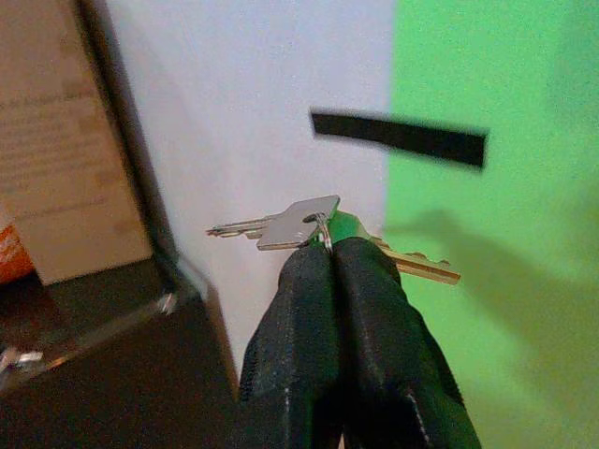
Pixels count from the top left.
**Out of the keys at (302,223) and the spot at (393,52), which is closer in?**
The keys at (302,223)

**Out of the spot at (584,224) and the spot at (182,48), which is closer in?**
The spot at (584,224)

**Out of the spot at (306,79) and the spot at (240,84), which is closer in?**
The spot at (306,79)

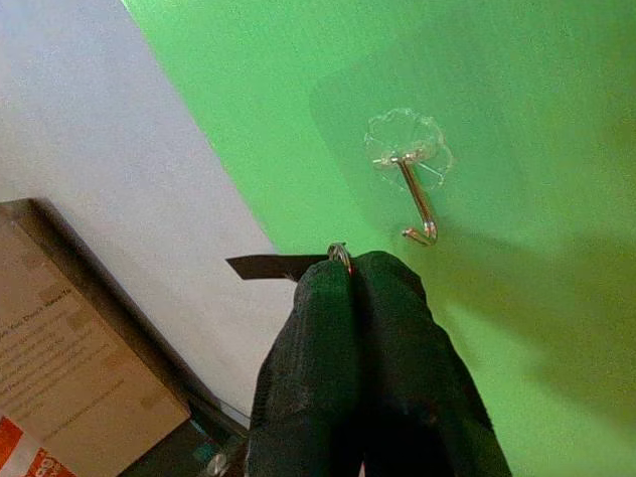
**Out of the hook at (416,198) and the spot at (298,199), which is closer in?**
The hook at (416,198)

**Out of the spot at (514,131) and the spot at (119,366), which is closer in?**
The spot at (514,131)

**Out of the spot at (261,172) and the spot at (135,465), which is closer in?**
The spot at (261,172)

